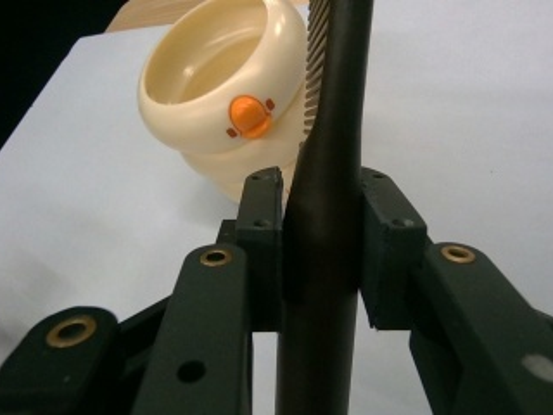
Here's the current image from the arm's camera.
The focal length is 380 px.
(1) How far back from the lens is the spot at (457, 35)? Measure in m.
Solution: The spot at (457, 35) lies at roughly 0.254 m from the camera.
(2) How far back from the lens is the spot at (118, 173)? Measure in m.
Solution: The spot at (118, 173) lies at roughly 0.354 m from the camera.
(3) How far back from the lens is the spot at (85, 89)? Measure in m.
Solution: The spot at (85, 89) lies at roughly 0.462 m from the camera.
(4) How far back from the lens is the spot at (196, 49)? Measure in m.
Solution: The spot at (196, 49) lies at roughly 0.237 m from the camera.
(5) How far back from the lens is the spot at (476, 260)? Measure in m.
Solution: The spot at (476, 260) lies at roughly 0.073 m from the camera.
